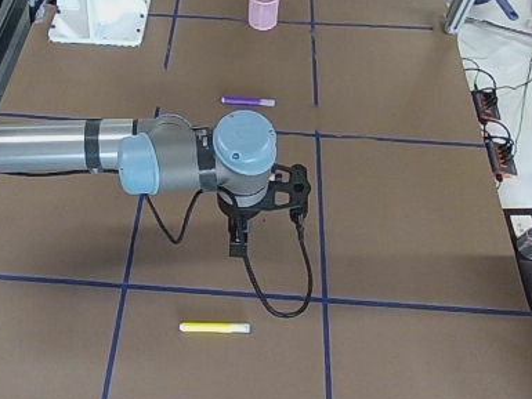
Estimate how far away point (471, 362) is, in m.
0.943
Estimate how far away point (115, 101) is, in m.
1.300
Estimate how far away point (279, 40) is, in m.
1.429
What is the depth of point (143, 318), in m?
0.987
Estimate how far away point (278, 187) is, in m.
0.736
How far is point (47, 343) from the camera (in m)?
0.960
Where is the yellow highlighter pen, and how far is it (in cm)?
(225, 327), 97.2 cm
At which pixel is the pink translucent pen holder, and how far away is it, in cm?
(263, 3), 139.1 cm
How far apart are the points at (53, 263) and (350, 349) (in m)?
0.614
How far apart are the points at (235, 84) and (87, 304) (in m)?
0.650
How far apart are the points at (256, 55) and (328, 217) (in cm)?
50.9
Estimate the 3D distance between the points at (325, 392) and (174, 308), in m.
0.316
